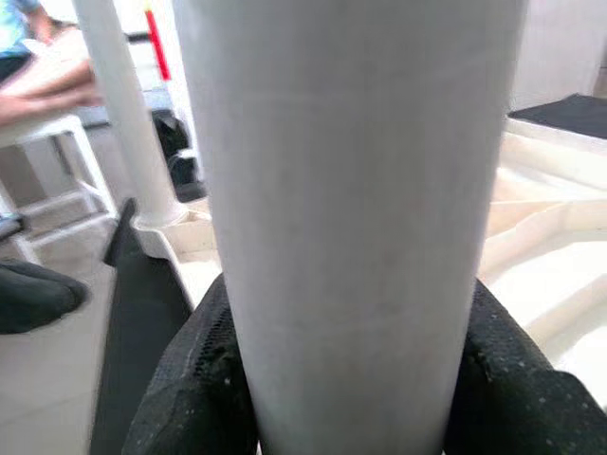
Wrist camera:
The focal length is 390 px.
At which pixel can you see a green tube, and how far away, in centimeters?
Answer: The camera can't see the green tube from here.
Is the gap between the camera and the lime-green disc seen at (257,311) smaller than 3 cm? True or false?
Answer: I can't answer that: there isn't a lime-green disc in the photo.
